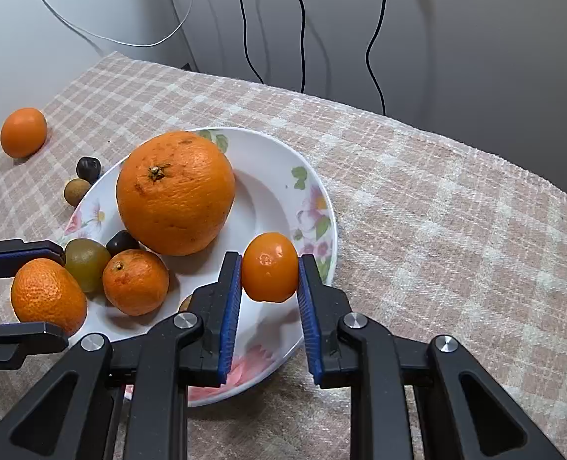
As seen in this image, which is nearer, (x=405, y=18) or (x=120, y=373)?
(x=120, y=373)

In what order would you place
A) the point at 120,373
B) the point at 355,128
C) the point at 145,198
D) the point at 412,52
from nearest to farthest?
1. the point at 120,373
2. the point at 145,198
3. the point at 355,128
4. the point at 412,52

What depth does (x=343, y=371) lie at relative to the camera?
0.07m

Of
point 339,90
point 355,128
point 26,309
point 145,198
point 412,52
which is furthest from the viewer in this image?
point 339,90

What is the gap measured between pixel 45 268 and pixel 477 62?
1.420ft

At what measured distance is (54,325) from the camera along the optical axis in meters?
0.09

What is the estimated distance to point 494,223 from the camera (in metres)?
0.17

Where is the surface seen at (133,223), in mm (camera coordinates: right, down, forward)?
(-80, -1, 149)

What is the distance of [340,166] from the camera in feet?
0.69

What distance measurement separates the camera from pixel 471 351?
0.13 meters

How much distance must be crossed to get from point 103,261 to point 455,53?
1.340 ft

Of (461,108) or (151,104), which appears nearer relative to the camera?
(151,104)

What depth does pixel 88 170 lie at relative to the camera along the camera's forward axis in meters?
0.23

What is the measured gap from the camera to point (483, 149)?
1.178ft

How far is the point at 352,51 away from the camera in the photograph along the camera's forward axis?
0.37m

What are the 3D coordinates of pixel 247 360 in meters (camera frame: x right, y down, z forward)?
(-0.015, 0.059, 0.127)

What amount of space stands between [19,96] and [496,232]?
24.40 inches

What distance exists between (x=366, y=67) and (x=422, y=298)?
1.154ft

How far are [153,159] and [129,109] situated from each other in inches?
7.88

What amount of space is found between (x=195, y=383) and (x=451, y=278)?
0.15m

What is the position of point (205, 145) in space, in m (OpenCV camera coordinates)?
(-0.042, -0.045, 0.157)

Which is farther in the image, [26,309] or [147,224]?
[147,224]

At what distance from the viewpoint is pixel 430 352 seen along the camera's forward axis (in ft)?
0.23
